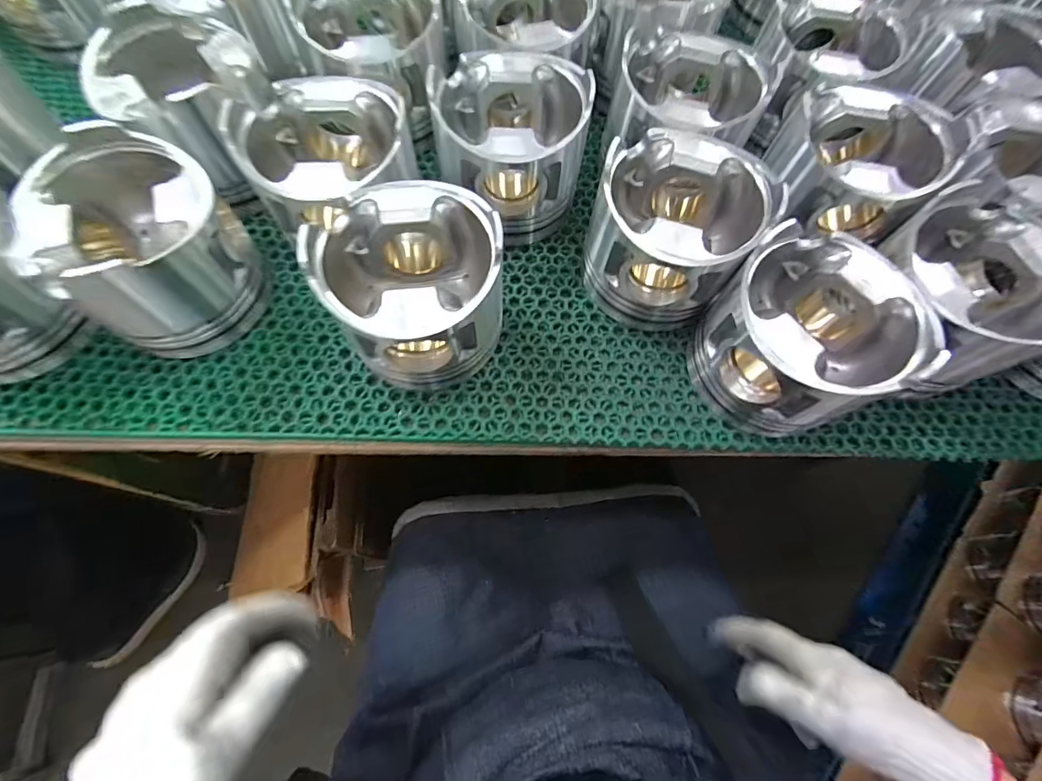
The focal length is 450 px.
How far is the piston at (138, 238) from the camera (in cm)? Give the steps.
Edges: (26, 171), (264, 313)
Physical size ≈ 18.8 cm
Size in pixels = √((264 − 26)² + (313 − 171)²) = 277 px
Depth = focal length × physical size ÷ size in pixels = 450 × 18.8 ÷ 277 = 30.5 cm
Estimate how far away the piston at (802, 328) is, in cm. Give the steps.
Edges: (891, 262), (731, 423)
Physical size ≈ 15.1 cm
Size in pixels = √((891 − 731)² + (423 − 262)²) = 227 px
Depth = focal length × physical size ÷ size in pixels = 450 × 15.1 ÷ 227 = 29.9 cm
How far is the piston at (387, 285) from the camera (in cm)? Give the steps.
Edges: (409, 180), (409, 389)
Physical size ≈ 14.0 cm
Size in pixels = 389 − 180 = 209 px
Depth = focal length × physical size ÷ size in pixels = 450 × 14.0 ÷ 209 = 30.1 cm
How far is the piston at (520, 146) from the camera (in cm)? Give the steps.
Edges: (510, 50), (510, 244)
Physical size ≈ 15.5 cm
Size in pixels = 244 − 50 = 194 px
Depth = focal length × physical size ÷ size in pixels = 450 × 15.5 ÷ 194 = 36.0 cm
